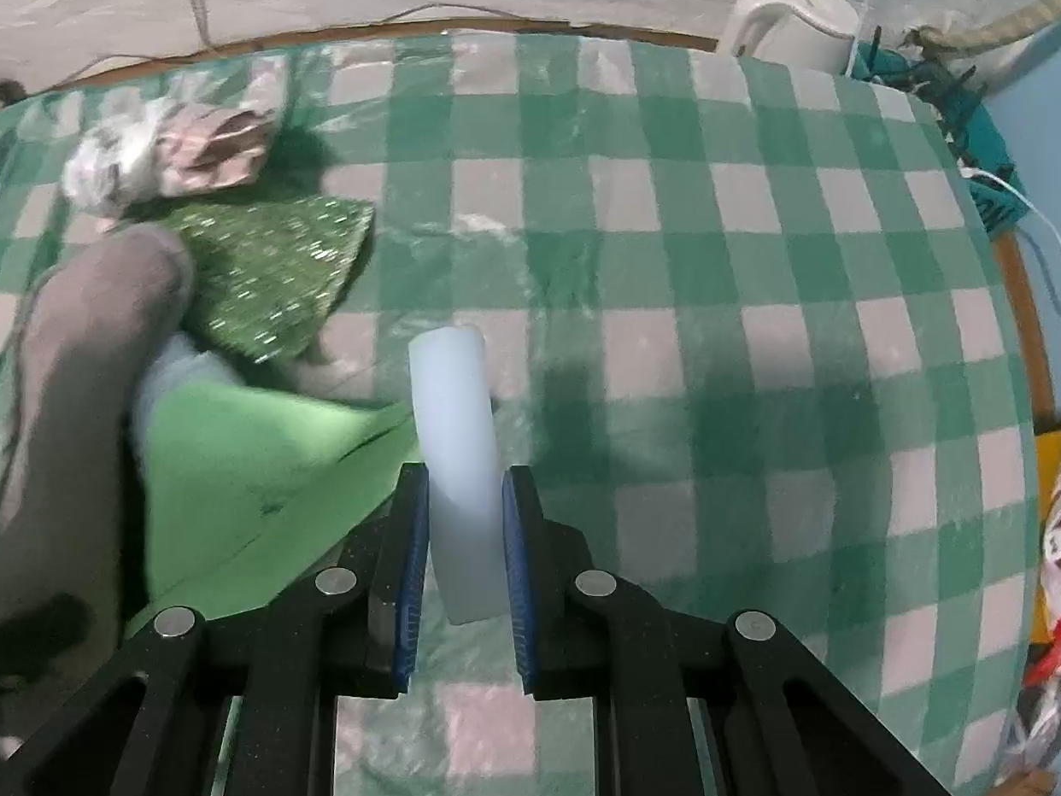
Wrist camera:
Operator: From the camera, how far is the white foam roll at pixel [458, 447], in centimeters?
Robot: 11.6 centimeters
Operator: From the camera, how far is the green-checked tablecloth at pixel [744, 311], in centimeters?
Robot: 19.3 centimeters
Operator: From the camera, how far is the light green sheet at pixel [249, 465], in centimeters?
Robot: 14.6 centimeters
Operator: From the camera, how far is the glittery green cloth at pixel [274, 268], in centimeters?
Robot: 19.9 centimeters
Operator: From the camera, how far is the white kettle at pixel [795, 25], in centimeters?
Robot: 43.1 centimeters
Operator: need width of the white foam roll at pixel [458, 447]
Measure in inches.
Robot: 0.7 inches
